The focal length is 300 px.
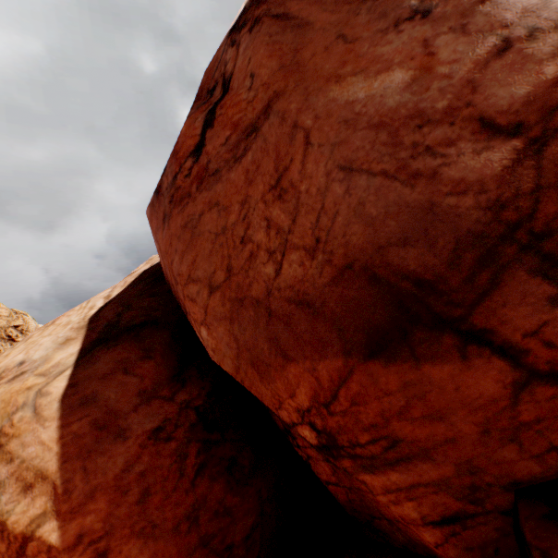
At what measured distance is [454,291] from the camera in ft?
10.9

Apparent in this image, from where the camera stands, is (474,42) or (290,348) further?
(290,348)

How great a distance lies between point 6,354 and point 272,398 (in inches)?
311

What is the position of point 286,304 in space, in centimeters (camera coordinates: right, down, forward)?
(13, 42, 493)

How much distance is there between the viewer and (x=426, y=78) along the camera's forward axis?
3.71 m

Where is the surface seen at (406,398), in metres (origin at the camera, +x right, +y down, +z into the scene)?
(1.69, 1.59, 3.95)

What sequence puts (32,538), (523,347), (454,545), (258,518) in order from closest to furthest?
(523,347) < (454,545) < (32,538) < (258,518)

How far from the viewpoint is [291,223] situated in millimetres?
4863

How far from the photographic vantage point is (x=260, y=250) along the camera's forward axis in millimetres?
5433

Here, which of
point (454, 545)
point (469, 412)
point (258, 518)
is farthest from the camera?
point (258, 518)

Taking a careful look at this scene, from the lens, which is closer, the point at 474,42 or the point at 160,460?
the point at 474,42

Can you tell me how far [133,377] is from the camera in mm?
6969

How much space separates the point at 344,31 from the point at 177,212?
4.69m

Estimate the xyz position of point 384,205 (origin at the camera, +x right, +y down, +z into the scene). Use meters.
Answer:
(1.34, -0.93, 3.75)

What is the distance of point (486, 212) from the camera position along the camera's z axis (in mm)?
3050

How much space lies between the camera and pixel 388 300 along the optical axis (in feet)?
12.6

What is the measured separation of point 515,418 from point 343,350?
2.20 meters

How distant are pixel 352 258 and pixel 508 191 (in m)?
1.81

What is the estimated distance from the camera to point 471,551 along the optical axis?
451 cm

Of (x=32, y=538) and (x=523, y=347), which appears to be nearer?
(x=523, y=347)

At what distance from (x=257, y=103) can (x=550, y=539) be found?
7.55m

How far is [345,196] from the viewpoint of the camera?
411cm

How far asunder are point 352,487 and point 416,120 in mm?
7191
